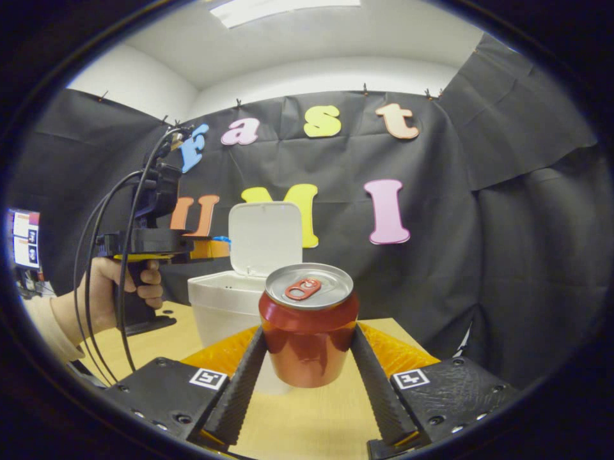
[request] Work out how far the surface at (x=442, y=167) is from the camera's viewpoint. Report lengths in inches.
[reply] 29.1 inches.
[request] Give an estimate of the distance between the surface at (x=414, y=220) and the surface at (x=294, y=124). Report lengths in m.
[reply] About 0.793 meters apart.
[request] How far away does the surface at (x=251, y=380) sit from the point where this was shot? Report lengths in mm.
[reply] Its depth is about 81 millimeters.
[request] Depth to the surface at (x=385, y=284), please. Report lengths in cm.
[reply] Estimated at 75.9 centimeters.
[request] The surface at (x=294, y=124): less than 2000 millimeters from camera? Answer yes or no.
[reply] yes
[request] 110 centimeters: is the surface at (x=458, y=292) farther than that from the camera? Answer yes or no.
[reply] no
